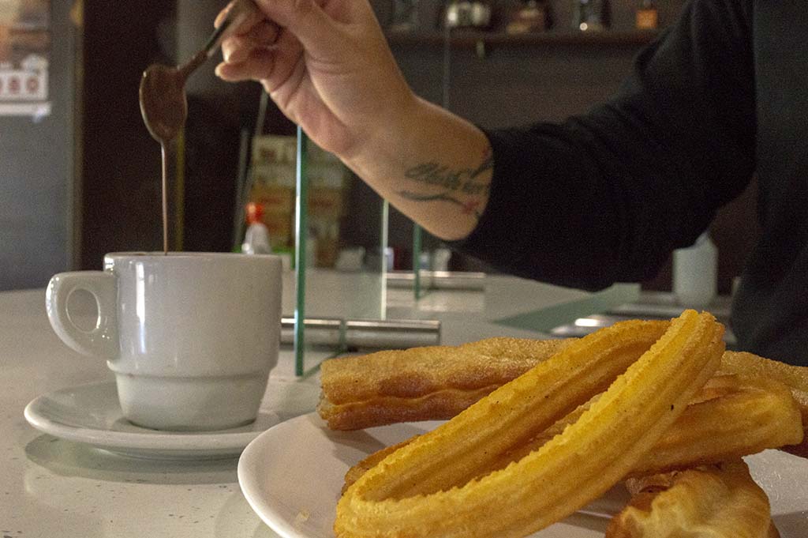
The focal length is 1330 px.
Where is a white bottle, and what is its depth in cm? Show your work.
Location: (696, 273)
Endpoints: (692, 307), (701, 234)
Span in the image = sqrt((701 - 692)^2 + (307 - 234)^2) = 74 px
Actual span ≈ 12.1 cm
Distance from the camera = focal length * actual span / span in the image = 1330 * 12.1 / 74 = 217.5 cm
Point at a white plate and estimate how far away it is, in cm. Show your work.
Location: (125, 435)
Endpoints: (25, 408), (245, 445)
Span in the image = sqrt((245 - 25)^2 + (445 - 408)^2) = 223 px
Actual span ≈ 12.8 cm
Distance from the camera = focal length * actual span / span in the image = 1330 * 12.8 / 223 = 76.3 cm
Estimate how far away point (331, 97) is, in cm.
101.0
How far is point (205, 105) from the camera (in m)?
2.449
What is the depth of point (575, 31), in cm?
263.4
